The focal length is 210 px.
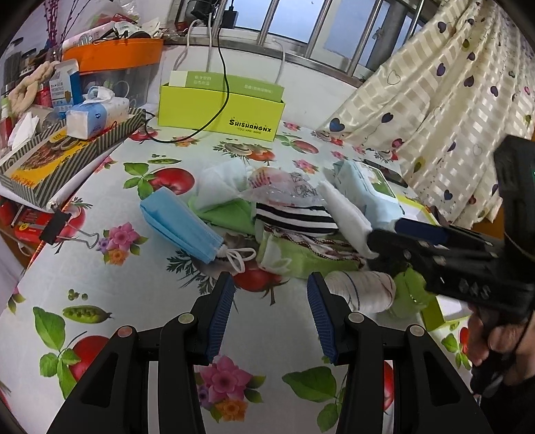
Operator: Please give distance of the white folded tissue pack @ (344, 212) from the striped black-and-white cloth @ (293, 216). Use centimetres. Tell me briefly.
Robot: Approximately 5.0 cm.
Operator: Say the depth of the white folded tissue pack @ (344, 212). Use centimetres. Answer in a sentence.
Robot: The camera is 18.9 cm from the white folded tissue pack @ (344, 212).
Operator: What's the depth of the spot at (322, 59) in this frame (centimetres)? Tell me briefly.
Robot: 52.7 cm or so.
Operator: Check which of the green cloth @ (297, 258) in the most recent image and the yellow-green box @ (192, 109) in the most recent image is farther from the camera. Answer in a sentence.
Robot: The yellow-green box sits farther back.
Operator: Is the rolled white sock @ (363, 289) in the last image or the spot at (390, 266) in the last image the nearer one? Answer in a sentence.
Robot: The rolled white sock @ (363, 289) in the last image is closest.
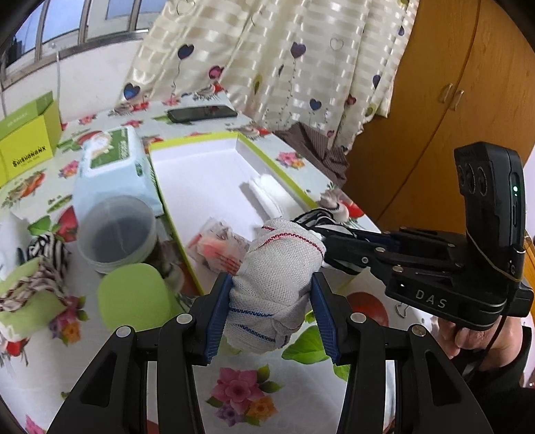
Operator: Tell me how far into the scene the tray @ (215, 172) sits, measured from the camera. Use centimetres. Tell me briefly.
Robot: Roughly 29.4 cm.
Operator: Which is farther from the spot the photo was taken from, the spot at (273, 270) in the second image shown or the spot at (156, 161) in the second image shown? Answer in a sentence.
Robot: The spot at (156, 161) in the second image shown is further.
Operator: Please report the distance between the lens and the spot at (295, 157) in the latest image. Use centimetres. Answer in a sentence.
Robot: That's 37.8 cm.
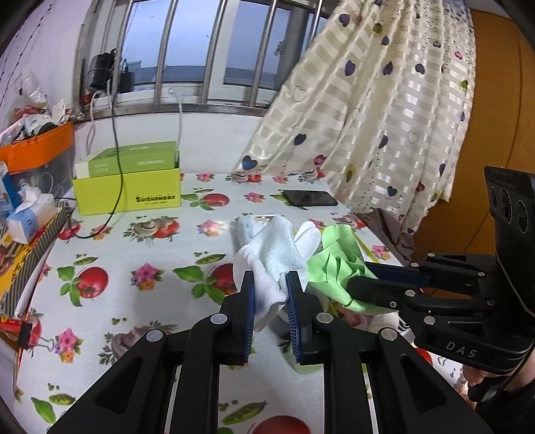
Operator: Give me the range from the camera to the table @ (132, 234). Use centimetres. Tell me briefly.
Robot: Maybe 35.9 cm.
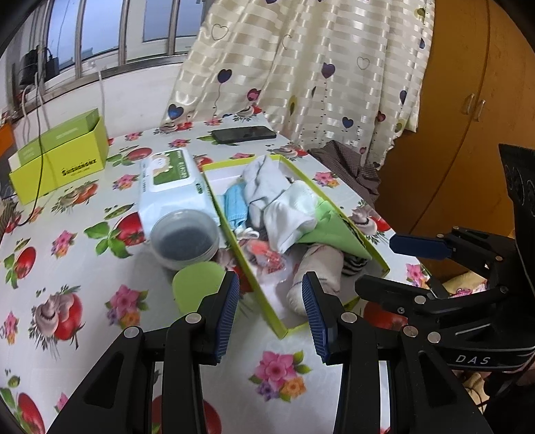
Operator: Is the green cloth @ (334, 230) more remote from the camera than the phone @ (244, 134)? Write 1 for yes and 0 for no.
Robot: 0
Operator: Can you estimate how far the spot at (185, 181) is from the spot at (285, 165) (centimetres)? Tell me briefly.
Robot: approx 20.0 cm
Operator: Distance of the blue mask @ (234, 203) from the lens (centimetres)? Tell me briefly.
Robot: Estimated at 26.6 cm.
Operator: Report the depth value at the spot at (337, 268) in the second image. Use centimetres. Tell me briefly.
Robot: 17.0 cm, roughly.
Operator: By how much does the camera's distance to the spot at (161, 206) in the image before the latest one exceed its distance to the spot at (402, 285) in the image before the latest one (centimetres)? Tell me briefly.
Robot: Roughly 33.2 cm.
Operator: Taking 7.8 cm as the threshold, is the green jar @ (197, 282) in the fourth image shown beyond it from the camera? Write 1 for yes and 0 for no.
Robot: 1
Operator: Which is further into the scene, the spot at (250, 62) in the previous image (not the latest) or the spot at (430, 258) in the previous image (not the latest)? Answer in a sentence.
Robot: The spot at (250, 62) in the previous image (not the latest) is further away.
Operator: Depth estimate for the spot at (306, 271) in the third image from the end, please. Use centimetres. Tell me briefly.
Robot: 11.0 cm.
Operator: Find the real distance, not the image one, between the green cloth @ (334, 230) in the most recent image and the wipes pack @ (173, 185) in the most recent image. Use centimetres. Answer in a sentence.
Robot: They're about 19.6 cm apart.
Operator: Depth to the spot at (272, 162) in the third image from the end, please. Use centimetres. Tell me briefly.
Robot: Estimated at 29.0 cm.
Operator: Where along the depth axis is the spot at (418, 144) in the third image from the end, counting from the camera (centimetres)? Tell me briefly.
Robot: Around 69.0 cm.
